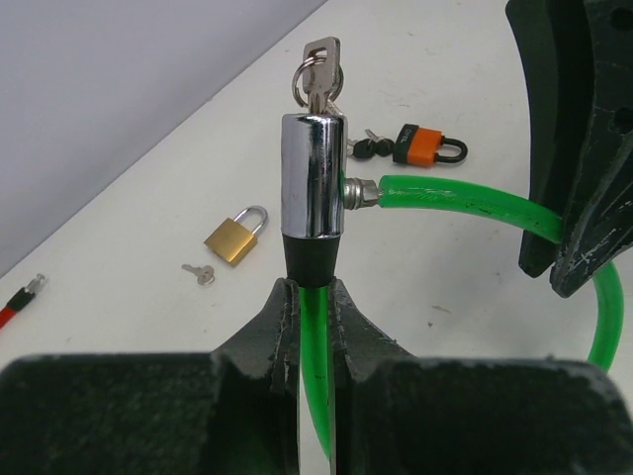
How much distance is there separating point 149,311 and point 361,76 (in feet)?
1.30

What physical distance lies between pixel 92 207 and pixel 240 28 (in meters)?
0.36

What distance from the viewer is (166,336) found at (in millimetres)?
385

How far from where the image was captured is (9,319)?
45.6 centimetres

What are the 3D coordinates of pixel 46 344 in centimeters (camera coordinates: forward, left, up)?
(42.1, 29.6, -11.4)

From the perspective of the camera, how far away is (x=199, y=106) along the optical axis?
62.3cm

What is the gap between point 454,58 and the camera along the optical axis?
0.49m

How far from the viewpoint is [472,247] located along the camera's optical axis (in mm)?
346

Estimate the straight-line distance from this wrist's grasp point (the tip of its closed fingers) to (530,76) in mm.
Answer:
123

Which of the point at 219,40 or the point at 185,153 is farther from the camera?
the point at 219,40

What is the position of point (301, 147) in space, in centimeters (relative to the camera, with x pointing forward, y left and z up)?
(13.3, 0.5, 3.2)

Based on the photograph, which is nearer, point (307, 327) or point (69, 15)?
point (307, 327)

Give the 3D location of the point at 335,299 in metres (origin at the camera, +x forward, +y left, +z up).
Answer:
(0.119, -0.006, -0.018)

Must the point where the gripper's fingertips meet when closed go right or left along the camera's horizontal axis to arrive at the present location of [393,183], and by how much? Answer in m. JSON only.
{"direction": "right", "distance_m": 0.031}

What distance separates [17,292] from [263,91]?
0.41 metres

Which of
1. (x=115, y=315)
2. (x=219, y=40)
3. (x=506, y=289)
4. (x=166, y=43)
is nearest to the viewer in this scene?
(x=506, y=289)

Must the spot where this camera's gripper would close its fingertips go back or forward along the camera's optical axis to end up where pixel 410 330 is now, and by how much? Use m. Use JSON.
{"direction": "forward", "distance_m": 0.173}

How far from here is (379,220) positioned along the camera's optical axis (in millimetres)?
390

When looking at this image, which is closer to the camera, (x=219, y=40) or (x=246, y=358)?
(x=246, y=358)

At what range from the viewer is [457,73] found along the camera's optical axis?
1.558 ft

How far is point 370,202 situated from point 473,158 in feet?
0.95

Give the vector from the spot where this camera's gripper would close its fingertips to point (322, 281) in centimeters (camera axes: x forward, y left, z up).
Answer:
(-0.7, -0.2, 0.3)

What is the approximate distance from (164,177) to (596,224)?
49.4cm

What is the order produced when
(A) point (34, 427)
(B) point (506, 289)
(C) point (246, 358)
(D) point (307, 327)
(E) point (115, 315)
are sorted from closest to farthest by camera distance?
1. (A) point (34, 427)
2. (C) point (246, 358)
3. (D) point (307, 327)
4. (B) point (506, 289)
5. (E) point (115, 315)

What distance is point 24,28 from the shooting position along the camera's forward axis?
43.4 cm

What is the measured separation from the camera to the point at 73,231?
1.695 feet

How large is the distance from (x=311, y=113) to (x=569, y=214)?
0.370 ft
